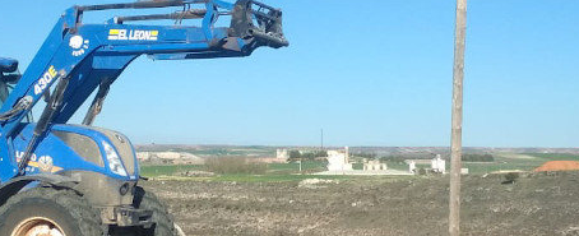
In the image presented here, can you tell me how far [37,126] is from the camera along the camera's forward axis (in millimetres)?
9627

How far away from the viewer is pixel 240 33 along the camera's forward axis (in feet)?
30.6

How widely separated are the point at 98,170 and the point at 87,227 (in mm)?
1034

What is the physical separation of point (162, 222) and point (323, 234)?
43.3 ft

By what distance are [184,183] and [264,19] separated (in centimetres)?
3844

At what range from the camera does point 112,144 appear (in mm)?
9667

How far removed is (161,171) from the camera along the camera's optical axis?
73875 millimetres

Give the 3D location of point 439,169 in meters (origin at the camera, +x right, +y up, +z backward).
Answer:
(10.07, -3.45, -58.52)

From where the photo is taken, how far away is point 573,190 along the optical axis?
80.7 feet

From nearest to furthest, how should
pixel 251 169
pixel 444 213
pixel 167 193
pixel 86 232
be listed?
pixel 86 232 → pixel 444 213 → pixel 167 193 → pixel 251 169

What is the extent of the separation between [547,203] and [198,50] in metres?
16.4

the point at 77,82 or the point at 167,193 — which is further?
the point at 167,193

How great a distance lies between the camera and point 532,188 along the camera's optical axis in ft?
86.7

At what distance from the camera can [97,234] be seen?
339 inches

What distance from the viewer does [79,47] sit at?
9751mm

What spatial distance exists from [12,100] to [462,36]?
5.55m

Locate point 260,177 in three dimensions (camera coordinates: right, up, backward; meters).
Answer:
(-1.99, -4.13, -58.37)

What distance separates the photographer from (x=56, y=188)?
900 centimetres

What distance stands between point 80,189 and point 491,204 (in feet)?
56.8

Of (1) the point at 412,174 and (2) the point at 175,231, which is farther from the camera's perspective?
(1) the point at 412,174

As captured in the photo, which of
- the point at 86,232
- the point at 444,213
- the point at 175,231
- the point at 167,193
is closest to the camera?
the point at 86,232

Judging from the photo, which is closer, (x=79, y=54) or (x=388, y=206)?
(x=79, y=54)

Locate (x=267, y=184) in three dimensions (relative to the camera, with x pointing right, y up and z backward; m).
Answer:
(-1.22, -3.58, -45.79)
